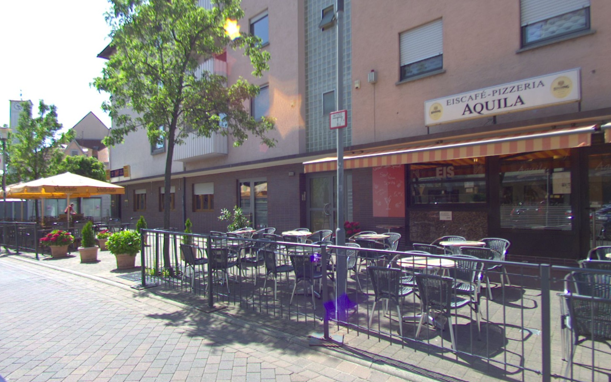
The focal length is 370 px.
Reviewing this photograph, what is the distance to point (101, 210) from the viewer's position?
35012mm

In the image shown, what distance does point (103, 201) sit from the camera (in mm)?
35121

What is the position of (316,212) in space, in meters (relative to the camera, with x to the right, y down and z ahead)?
(0.39, 0.76, 13.45)

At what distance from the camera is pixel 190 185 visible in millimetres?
17983

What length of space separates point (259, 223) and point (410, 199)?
6.46 meters

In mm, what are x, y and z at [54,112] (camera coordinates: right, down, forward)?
(-14702, -4464, 20931)

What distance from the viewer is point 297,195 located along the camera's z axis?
1282 centimetres

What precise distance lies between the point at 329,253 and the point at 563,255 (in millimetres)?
5064

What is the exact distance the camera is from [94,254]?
9436 mm

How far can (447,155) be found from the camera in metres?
7.26

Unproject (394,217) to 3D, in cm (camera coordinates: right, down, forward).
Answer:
(243, 72, 1028)

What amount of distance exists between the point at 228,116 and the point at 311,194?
6.19 metres

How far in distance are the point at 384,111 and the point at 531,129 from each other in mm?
3805

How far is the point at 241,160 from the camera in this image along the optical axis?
15125 mm

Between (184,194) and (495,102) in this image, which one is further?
(184,194)

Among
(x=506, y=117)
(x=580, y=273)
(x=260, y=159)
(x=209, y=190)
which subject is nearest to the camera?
(x=580, y=273)

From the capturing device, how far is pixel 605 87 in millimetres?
7317

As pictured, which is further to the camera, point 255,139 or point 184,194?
point 184,194

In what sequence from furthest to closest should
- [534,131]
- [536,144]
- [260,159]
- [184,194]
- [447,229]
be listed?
[184,194] > [260,159] > [447,229] > [534,131] > [536,144]

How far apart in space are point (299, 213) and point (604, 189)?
26.4 feet

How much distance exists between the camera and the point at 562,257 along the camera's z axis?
25.2 feet

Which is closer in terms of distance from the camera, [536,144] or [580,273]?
[536,144]

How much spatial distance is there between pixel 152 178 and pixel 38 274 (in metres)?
12.5
